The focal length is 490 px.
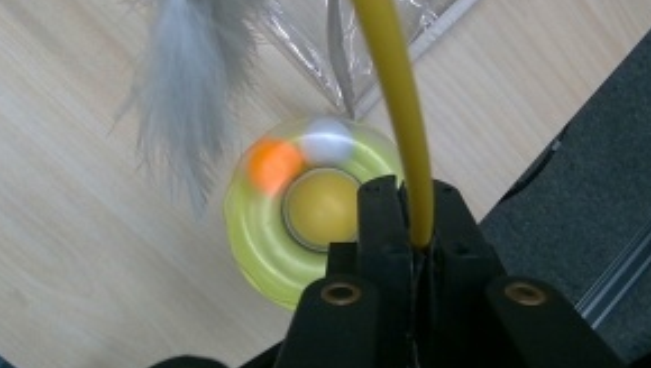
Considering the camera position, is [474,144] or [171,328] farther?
[474,144]

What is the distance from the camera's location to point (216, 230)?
33.4 cm

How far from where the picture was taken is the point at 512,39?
373mm

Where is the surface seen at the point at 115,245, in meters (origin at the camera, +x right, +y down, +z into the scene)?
(-0.134, 0.040, 0.323)

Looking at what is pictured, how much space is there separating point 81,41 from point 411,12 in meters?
0.221

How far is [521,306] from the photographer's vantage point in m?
0.066

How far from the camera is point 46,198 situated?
0.316 meters

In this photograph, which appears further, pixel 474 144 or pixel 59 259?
pixel 474 144

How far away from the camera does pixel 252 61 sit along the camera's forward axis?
0.336 metres

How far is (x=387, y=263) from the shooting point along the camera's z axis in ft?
0.262

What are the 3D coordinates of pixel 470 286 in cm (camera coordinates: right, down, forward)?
(2.3, 1.6, 7.7)

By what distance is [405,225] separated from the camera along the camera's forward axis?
0.089 metres

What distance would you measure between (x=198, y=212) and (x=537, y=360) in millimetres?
297

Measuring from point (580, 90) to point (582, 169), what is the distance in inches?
32.06

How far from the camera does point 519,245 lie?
3.521ft

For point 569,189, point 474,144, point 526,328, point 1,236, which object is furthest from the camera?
point 569,189

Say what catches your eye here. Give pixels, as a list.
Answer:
- thin yellow wand (387, 41)
- white feather (182, 52)
- white ball (328, 142)
- orange ball (272, 160)
